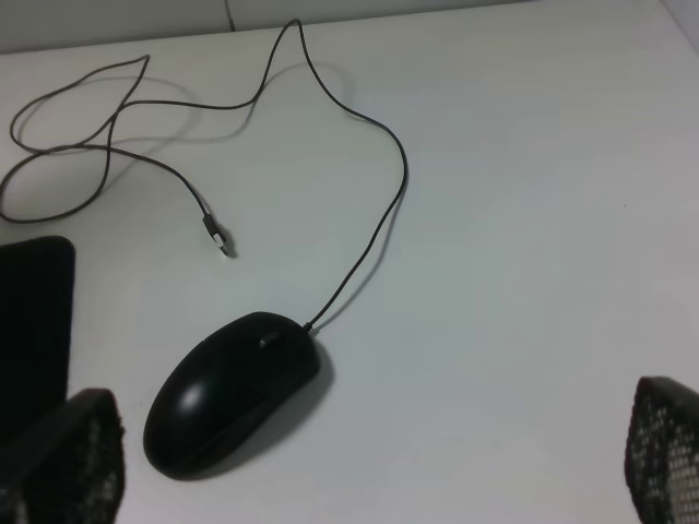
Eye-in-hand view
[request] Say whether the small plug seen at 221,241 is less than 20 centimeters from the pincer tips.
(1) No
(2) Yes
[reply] (1)
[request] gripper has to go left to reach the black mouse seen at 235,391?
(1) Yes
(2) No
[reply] (1)
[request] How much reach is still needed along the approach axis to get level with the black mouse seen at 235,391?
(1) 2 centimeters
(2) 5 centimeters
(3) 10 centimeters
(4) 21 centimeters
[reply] (4)
